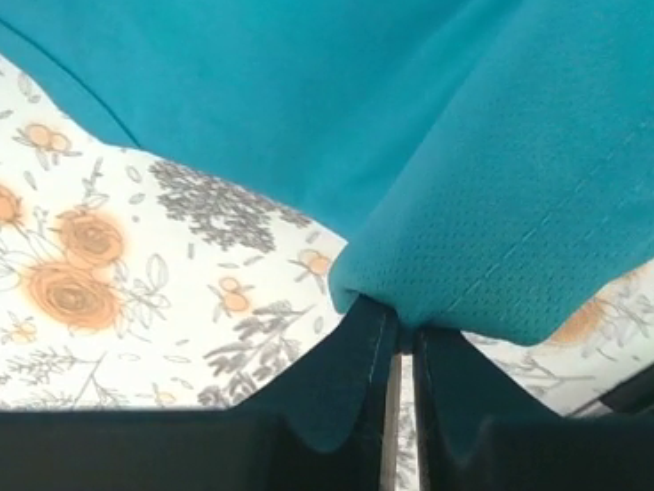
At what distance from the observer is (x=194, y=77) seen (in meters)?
0.239

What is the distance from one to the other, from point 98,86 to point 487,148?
16.9 centimetres

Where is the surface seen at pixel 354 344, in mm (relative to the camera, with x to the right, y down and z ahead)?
(4, 14, 102)

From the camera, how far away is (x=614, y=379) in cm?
31.8

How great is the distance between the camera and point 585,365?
0.314m

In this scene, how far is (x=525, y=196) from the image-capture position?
12.4cm

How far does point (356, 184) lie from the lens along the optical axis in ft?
0.794

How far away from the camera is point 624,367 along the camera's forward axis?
0.311 metres

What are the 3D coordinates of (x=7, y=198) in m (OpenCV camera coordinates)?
(-0.131, -0.020, 0.304)

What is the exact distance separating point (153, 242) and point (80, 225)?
0.102ft

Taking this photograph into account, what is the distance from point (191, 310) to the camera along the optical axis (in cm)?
33.1

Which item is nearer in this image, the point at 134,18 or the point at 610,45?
the point at 610,45

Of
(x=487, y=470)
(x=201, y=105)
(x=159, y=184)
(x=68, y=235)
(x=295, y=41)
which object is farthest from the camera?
(x=68, y=235)

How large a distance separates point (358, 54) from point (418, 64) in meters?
0.021

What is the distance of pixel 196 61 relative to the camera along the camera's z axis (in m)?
0.235

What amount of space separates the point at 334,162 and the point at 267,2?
0.057m

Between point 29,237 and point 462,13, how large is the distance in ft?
0.704

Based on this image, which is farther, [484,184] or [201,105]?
[201,105]

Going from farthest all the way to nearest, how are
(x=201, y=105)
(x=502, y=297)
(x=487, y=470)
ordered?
1. (x=201, y=105)
2. (x=502, y=297)
3. (x=487, y=470)

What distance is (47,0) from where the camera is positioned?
235mm

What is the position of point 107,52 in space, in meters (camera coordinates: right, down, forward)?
(-0.073, -0.065, 0.241)

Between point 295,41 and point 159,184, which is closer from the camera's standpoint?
point 295,41

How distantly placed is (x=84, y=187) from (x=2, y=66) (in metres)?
0.055
